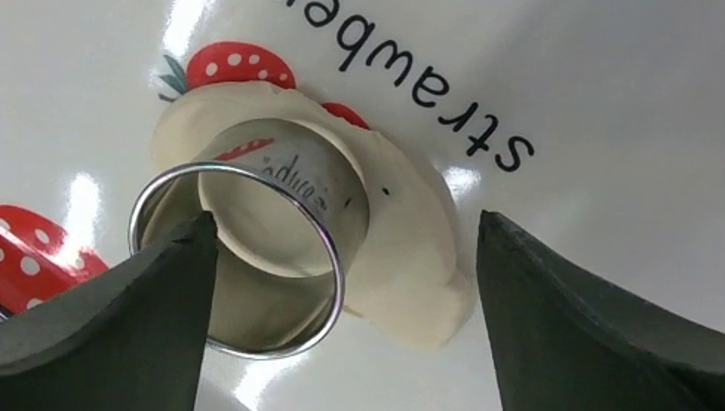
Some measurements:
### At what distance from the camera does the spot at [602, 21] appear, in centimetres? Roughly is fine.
Its depth is about 16 cm.

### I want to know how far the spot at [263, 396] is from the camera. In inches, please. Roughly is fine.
9 in from the camera.

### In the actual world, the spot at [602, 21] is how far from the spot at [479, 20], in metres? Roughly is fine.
Estimated: 0.03 m.

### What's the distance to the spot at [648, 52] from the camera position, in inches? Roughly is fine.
Roughly 6 in from the viewpoint.

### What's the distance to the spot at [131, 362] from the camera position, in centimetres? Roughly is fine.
About 9 cm.

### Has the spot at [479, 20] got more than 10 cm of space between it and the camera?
yes

